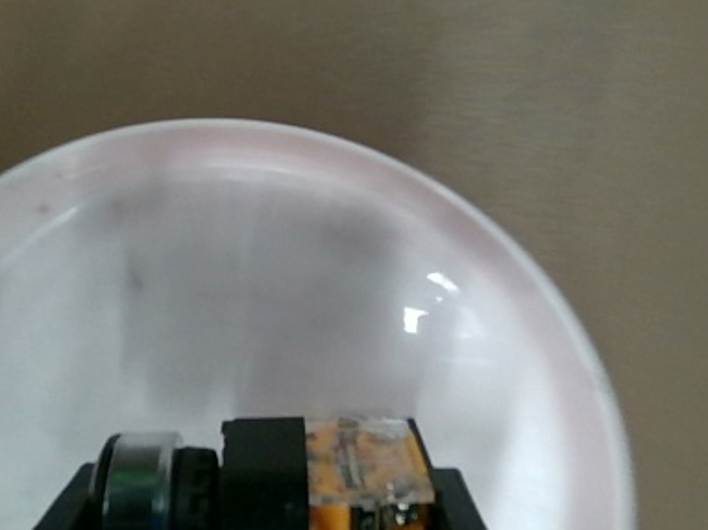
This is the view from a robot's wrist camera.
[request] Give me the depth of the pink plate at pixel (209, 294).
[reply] ~172 millimeters
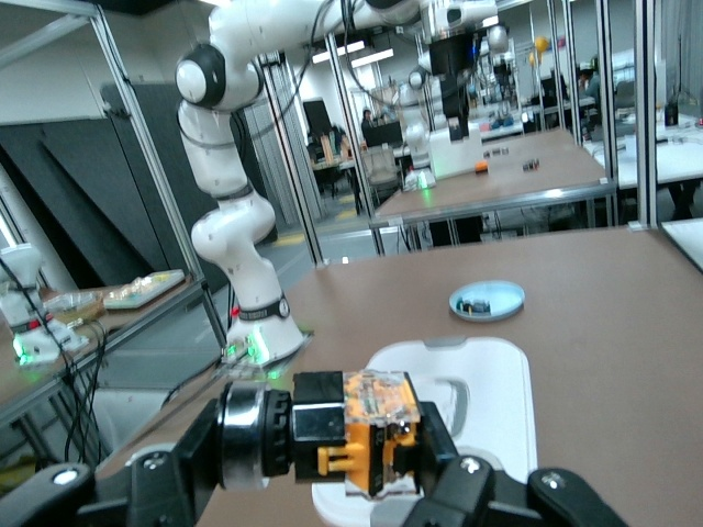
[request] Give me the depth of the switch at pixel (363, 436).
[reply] ~126 millimeters
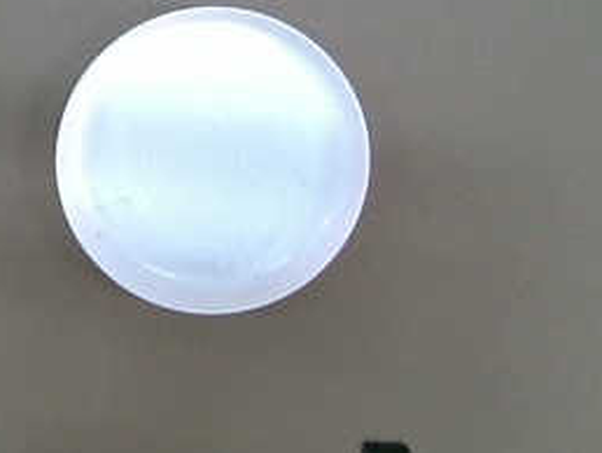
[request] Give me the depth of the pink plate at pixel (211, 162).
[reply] ~546 millimeters
